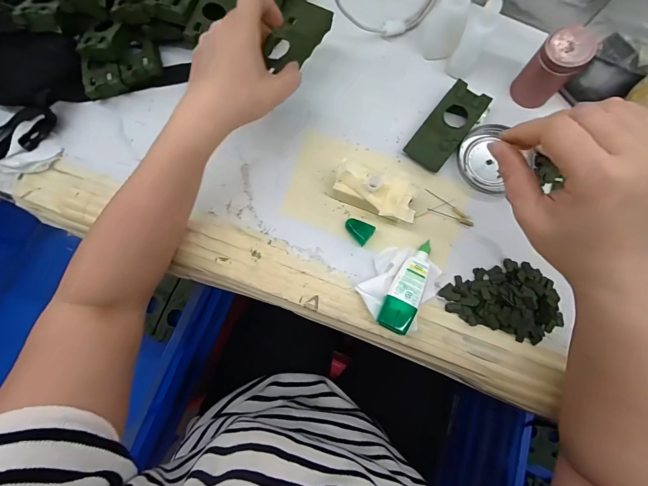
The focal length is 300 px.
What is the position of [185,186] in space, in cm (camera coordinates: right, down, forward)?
(-12.8, -5.2, 28.0)

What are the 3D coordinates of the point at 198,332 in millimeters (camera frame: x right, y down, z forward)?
(-196, 139, 469)

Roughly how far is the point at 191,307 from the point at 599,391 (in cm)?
43.5

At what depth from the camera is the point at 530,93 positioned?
1.087 ft

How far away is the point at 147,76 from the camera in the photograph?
0.38 metres

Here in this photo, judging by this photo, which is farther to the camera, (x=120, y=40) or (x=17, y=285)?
(x=17, y=285)

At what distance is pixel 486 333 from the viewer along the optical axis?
0.992 feet

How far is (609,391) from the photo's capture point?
22.2 centimetres

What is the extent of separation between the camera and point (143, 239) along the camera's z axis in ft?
0.88

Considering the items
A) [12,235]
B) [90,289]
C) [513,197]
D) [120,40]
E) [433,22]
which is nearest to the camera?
[513,197]

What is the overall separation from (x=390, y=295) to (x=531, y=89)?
0.897ft

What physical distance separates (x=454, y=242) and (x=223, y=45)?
29.0 centimetres

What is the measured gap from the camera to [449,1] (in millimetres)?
307

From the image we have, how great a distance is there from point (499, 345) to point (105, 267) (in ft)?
1.22

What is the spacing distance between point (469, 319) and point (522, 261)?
0.09 m

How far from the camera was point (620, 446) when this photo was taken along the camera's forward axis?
0.730ft

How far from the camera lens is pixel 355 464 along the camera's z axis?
0.27 m

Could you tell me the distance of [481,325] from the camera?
303mm

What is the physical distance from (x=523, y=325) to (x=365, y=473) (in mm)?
201

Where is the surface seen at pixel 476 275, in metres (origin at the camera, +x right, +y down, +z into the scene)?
(0.160, 0.034, 0.317)

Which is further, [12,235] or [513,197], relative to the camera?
[12,235]

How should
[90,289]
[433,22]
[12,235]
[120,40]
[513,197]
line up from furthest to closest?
[12,235], [120,40], [433,22], [90,289], [513,197]

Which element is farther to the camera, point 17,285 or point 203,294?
point 17,285
